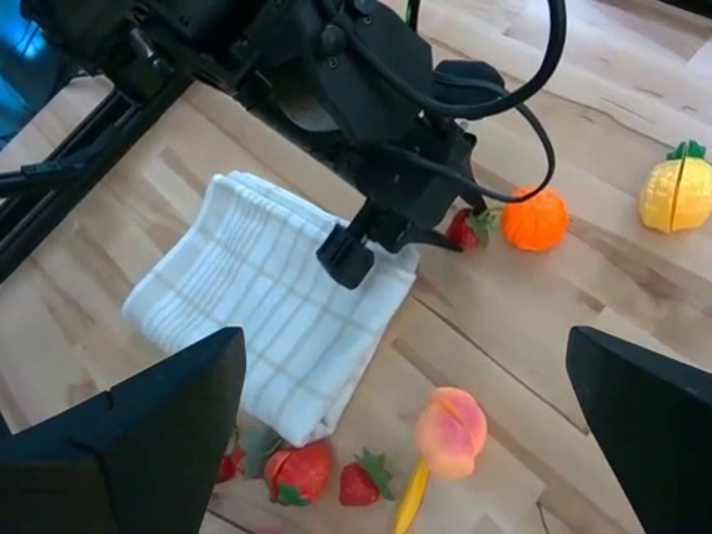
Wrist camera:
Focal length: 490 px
Input: Suppose a hand presses on the camera-view left side of the peach and shoves it sideways; will the peach go away from the gripper or toward the gripper?
Output: Away from the gripper.
Input: Which direction, left or right, do you sweep the peach to get it closer to the gripper, as the camera sees it?
Output: Left.
Input: Suppose the left side of the image were blacked out. Would the part of the cloth @ (239, 276) be hidden?
Output: Yes.
